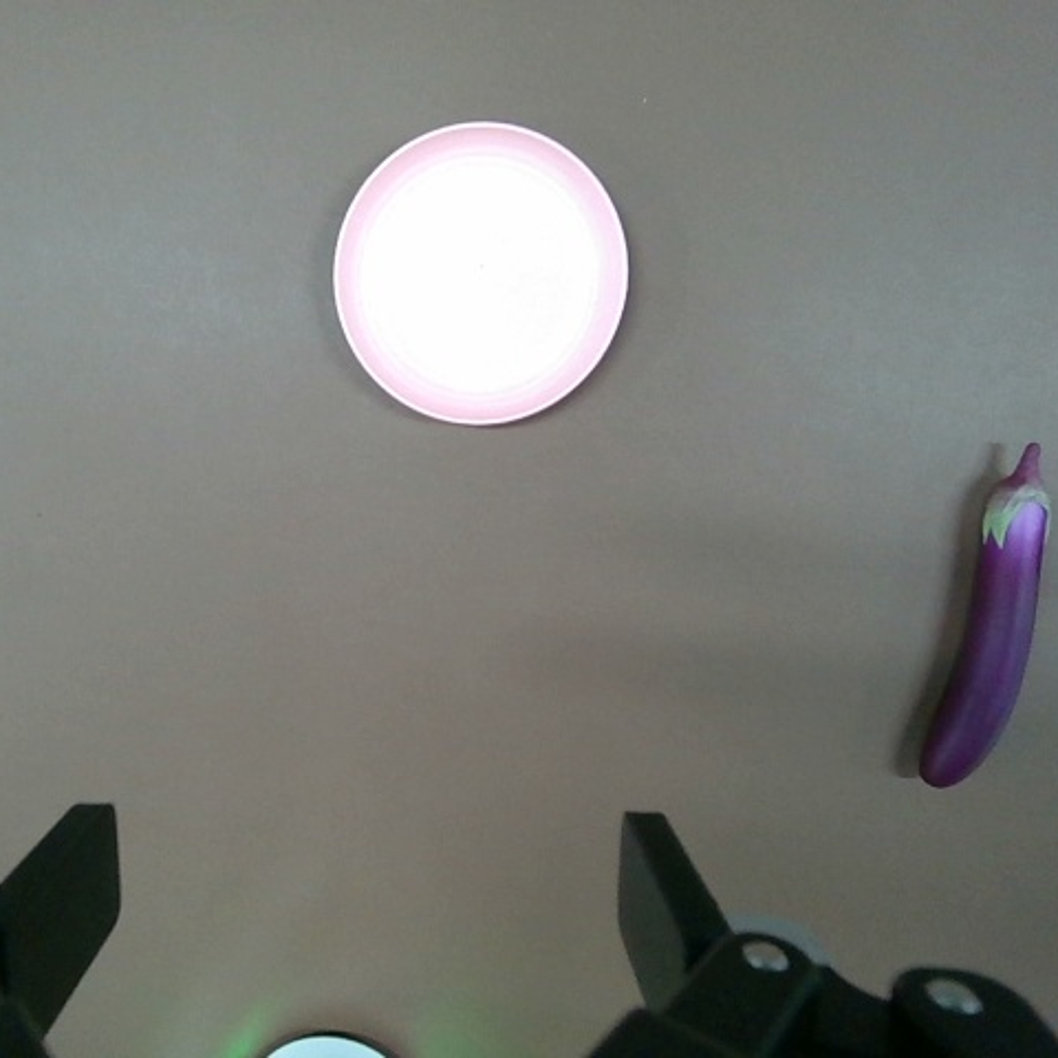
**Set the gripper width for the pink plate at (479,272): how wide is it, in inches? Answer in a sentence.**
The breadth of the pink plate at (479,272) is about 7.8 inches.

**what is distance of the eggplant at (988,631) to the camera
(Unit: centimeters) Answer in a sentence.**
The camera is separated from the eggplant at (988,631) by 59.0 centimeters.

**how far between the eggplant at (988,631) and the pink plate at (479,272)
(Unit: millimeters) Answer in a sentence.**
The Euclidean distance from the eggplant at (988,631) to the pink plate at (479,272) measures 433 millimeters.

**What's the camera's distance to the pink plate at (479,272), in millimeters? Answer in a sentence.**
From the viewpoint of this photo, the pink plate at (479,272) is 590 millimeters away.

